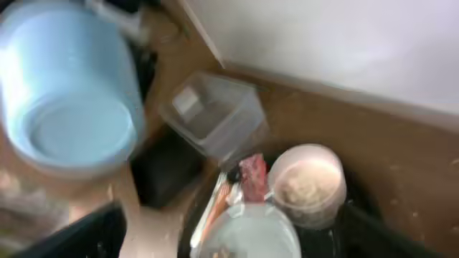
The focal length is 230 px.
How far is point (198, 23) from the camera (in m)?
0.776
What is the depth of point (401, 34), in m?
0.348
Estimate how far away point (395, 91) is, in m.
0.419
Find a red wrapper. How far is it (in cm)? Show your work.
Position in the image: (254, 185)
Edges: (251, 156), (256, 201)
Apparent size = sqrt((256 - 251)**2 + (201 - 156)**2) = 45 px
Physical size ~ 9.9 cm
Depth = focal length * physical size / apparent size = 230 * 9.9 / 45 = 50.6 cm
